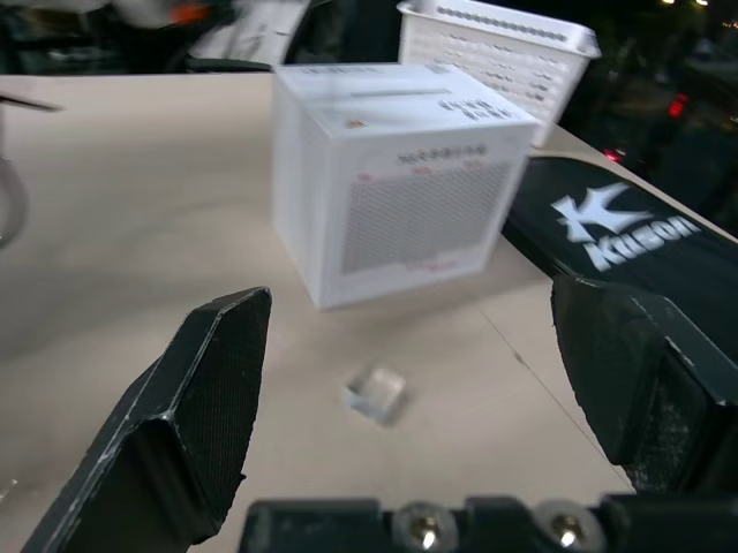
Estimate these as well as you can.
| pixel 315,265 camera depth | 12.8 inches |
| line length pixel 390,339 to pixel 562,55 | 15.6 inches |
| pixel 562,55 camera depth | 20.0 inches |
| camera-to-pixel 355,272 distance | 12.9 inches |
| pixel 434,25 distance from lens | 22.0 inches |
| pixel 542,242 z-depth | 16.4 inches |
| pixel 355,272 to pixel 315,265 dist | 1.2 inches |
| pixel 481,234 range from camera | 14.0 inches |
